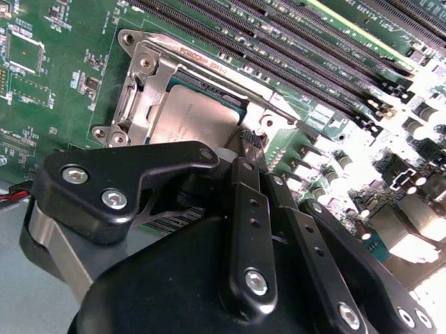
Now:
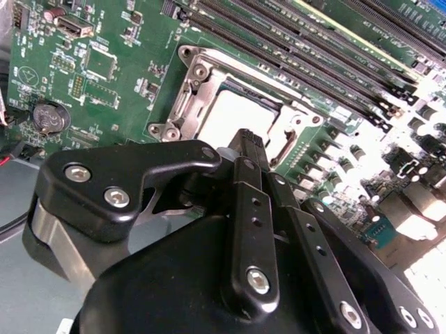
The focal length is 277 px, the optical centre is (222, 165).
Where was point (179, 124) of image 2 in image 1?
[126, 126]
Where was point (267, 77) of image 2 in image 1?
[229, 69]
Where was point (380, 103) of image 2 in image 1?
[369, 100]
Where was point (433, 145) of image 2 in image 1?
[433, 151]
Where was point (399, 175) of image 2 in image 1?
[392, 186]
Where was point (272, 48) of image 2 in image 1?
[233, 32]
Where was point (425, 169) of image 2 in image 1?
[423, 179]
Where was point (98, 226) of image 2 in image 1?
on the gripper
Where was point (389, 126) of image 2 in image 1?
[379, 129]
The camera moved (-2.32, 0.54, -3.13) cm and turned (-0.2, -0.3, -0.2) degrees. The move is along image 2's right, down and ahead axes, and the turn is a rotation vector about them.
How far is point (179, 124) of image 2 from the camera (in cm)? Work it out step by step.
Match in image 1: (126, 126)
Lens distortion: small
Without the rotation = (126, 126) rotated by (0.2, 0.3, 0.2) degrees = (128, 125)
Shift in x = 128 - 179 = -51 px
Pixels from centre = 128 - 222 = -94 px
Depth = (focal length * move right - pixels from centre * move ahead) / shift = (277 * (-2.32) - (-94) * (-3.13)) / (-51) = (-642.64 - 294.22) / (-51) = -936.86 / (-51) = 18.4 cm
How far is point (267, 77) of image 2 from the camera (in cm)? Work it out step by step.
Match in image 1: (229, 69)
Lens distortion: small
Without the rotation = (229, 69) rotated by (0.2, 0.3, 0.2) degrees = (231, 68)
Shift in x = 231 - 267 = -36 px
Pixels from centre = 231 - 222 = 9 px
Depth = (focal length * move right - pixels from centre * move ahead) / shift = (277 * (-2.32) - 9 * (-3.13)) / (-36) = (-642.64 - (-28.17)) / (-36) = -614.47 / (-36) = 17.1 cm
